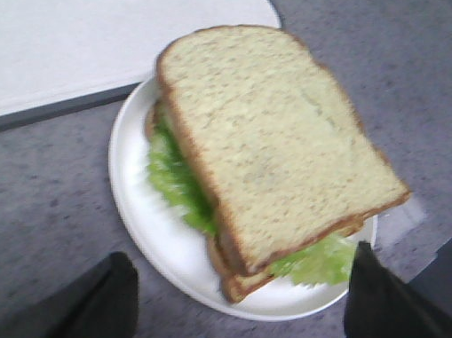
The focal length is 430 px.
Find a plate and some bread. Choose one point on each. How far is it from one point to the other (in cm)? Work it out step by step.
Plate: pixel (173, 246), depth ~ 25.4 cm
Bread: pixel (287, 168), depth ~ 23.2 cm
Offset across the image ~ 7.9 cm
Depth offset = 25.4 - 23.2 = 2.2 cm
Straight-line distance = sqrt(offset across the image**2 + depth offset**2) = sqrt(7.9**2 + 2.2**2) = 8.2 cm
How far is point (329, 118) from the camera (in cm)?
25.3
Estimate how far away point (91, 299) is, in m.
0.088
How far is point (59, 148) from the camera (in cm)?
25.2
